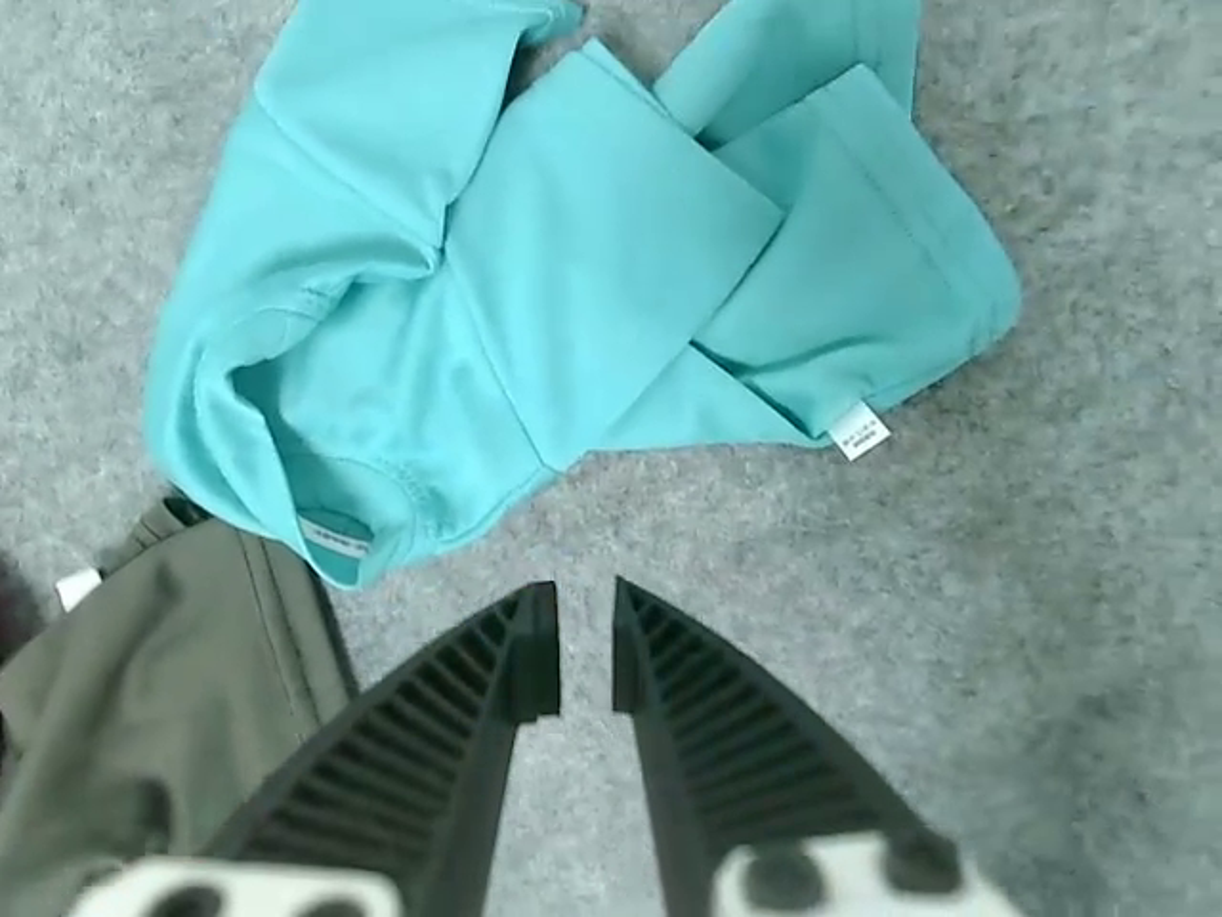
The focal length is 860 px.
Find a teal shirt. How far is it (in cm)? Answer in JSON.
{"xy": [556, 287], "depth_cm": 25.7}
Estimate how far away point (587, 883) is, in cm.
28.1
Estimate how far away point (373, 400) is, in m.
0.27
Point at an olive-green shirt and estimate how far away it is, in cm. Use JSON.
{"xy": [134, 709], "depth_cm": 29.3}
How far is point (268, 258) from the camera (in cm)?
26.8
